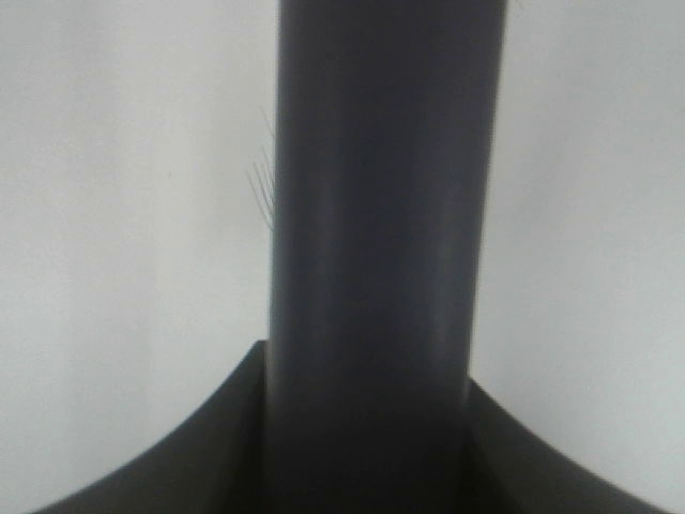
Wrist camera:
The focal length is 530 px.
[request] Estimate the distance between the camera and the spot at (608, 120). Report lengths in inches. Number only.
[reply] 11.2
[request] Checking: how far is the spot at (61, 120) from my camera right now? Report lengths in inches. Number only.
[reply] 9.1
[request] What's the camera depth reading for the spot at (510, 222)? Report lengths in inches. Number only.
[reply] 11.3
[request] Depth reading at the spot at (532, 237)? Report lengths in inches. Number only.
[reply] 11.5
